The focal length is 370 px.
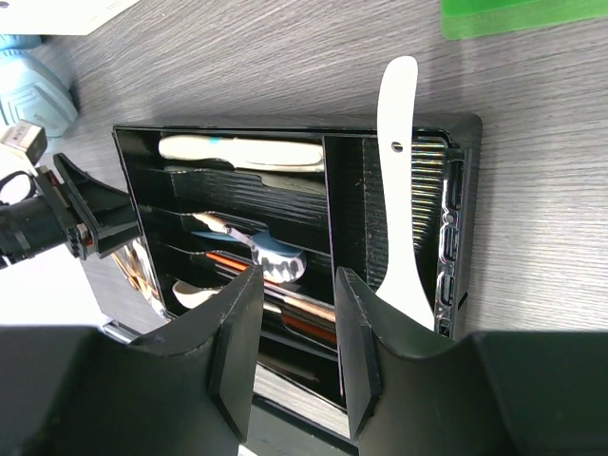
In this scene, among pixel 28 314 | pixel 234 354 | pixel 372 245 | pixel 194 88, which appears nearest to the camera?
pixel 234 354

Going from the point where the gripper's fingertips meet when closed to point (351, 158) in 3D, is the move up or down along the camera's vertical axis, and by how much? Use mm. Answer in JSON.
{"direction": "up", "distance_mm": 62}

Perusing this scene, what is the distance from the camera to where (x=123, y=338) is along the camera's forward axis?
0.768m

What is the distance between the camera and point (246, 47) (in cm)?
28.1

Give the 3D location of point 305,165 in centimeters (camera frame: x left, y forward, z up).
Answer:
(0.0, 27.3, 4.5)

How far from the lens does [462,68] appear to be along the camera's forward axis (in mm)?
197

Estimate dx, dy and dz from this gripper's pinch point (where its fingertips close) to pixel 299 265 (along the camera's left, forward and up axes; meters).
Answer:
(0.002, 0.149, -0.012)

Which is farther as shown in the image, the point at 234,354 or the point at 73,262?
the point at 73,262

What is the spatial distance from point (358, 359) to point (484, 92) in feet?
0.557

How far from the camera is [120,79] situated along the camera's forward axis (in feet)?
1.338

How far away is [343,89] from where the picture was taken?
24.5 cm

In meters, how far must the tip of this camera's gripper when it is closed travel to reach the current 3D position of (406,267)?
0.097

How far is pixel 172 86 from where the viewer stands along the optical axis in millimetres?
355

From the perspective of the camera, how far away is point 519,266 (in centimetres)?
21.6

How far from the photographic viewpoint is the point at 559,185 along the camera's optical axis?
7.44 inches

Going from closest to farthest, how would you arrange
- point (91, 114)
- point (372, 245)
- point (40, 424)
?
point (40, 424)
point (372, 245)
point (91, 114)

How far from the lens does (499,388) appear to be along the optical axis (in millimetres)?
32

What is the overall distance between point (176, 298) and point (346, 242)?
0.870 feet

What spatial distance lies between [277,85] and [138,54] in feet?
0.615

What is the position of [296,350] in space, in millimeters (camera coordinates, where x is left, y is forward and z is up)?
(8, 353, -116)

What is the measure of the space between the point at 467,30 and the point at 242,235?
0.751ft

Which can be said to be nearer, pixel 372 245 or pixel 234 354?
pixel 234 354

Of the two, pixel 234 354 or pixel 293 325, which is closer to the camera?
pixel 234 354

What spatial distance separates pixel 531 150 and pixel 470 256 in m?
0.068

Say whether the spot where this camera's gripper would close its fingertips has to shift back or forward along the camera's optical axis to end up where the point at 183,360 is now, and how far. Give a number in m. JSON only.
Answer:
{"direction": "back", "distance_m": 0.097}

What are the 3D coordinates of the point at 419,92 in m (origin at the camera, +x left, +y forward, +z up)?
(-0.066, 0.215, 0.079)

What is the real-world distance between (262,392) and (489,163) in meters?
0.395
